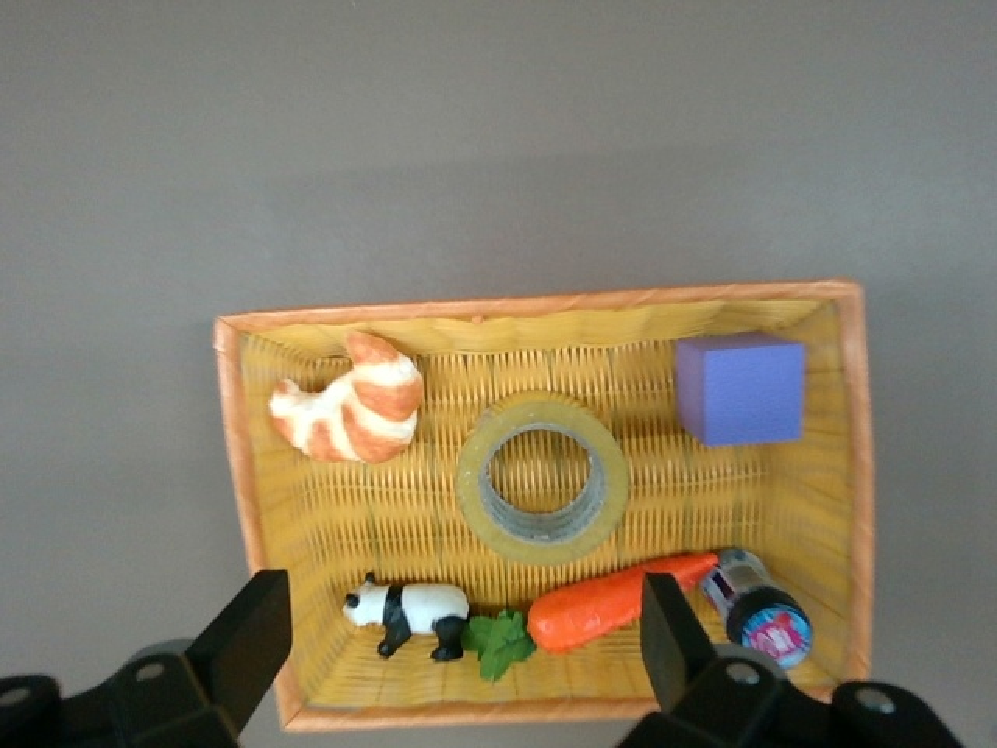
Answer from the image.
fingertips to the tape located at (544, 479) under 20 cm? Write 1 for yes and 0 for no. 0
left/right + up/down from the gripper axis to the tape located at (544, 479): right by 4.0 cm / down by 3.5 cm
